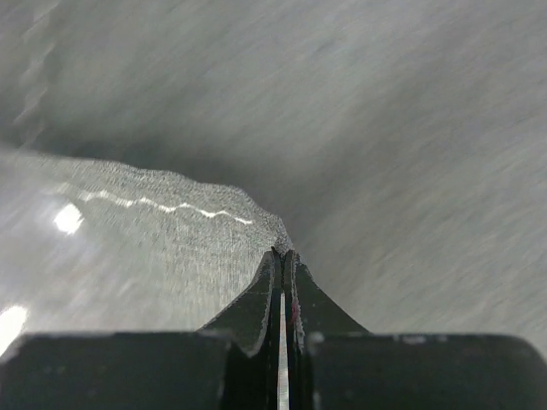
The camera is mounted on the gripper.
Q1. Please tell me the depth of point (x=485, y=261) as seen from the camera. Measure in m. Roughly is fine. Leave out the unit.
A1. 0.25

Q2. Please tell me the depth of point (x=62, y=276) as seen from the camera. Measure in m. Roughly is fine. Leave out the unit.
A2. 0.24

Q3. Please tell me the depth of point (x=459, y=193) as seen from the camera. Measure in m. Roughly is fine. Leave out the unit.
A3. 0.24

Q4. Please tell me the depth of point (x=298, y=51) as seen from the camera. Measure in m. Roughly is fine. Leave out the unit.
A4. 0.21

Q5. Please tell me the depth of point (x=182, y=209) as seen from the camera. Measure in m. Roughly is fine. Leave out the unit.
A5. 0.23

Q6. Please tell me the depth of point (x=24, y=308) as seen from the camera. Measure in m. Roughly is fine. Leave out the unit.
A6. 0.24

